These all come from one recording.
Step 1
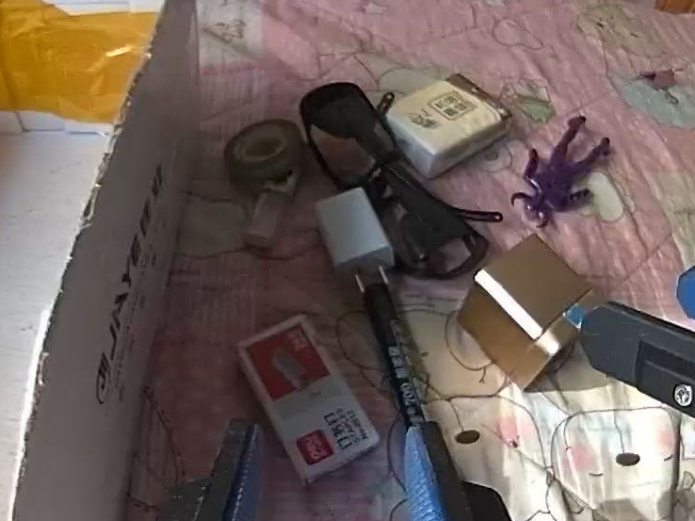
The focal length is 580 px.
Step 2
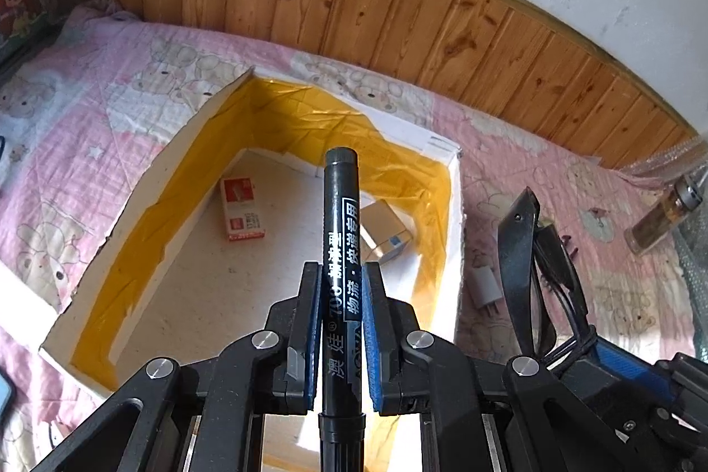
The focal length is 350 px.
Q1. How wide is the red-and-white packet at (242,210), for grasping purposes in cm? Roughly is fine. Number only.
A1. 3

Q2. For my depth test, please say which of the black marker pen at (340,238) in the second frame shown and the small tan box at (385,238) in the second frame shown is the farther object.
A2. small tan box

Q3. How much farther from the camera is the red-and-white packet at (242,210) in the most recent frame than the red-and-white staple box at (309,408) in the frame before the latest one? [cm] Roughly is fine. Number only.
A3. 7

